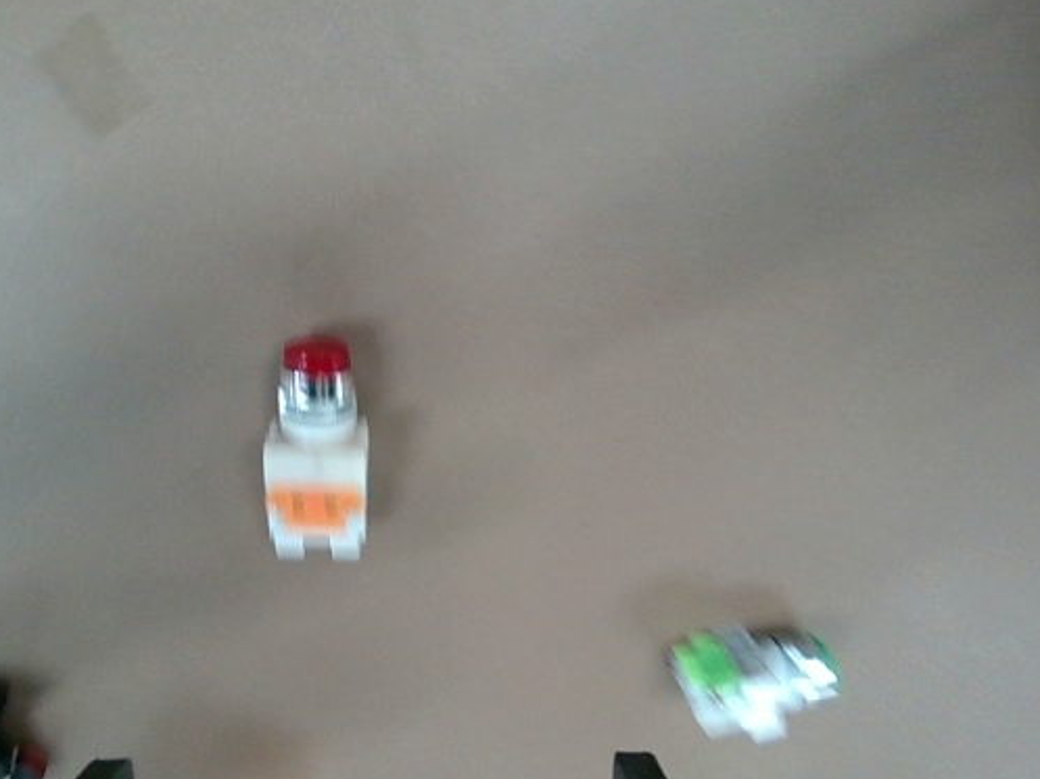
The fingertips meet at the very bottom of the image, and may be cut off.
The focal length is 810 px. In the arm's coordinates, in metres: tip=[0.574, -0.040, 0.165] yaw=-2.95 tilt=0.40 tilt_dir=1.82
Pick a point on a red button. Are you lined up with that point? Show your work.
Red button: pixel (318, 452)
Where the gripper would land: (390, 428)
Error right in the picture ≈ -0.025 m
Error up in the picture ≈ 0.003 m
Picture right, in the arm's axes = (cos(yaw), sin(yaw)) = (cos(-2.95), sin(-2.95)) = (-0.982, -0.190)
Picture up, in the arm's axes = (-sin(yaw), cos(yaw)) = (0.190, -0.982)
Move = error right × picture right + error up × picture up = -0.025 × (-0.982, -0.190) + 0.003 × (0.190, -0.982) = (0.025, 0.002) m
Goal = tip + move = (0.574, -0.040) + (0.025, 0.002) = (0.599, -0.038) m
Distance to move = √(0.025² + 0.002²) = 0.025 m
Lined up (within 0.02 m)? 0.025 ≥ 0.02, so no
